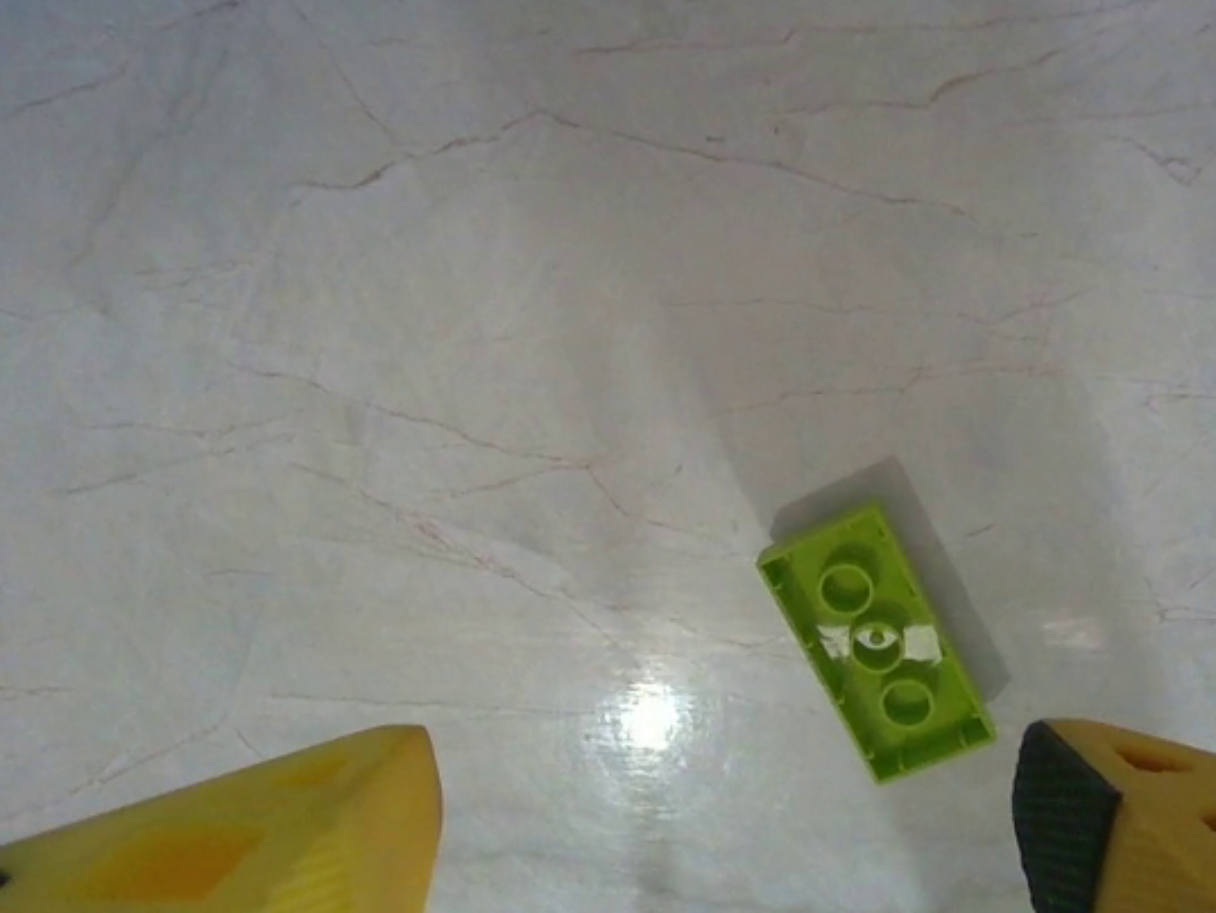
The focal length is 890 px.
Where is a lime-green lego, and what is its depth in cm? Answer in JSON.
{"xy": [843, 581], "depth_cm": 21.2}
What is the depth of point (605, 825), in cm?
24.7
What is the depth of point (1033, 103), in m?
0.19
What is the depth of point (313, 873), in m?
0.07
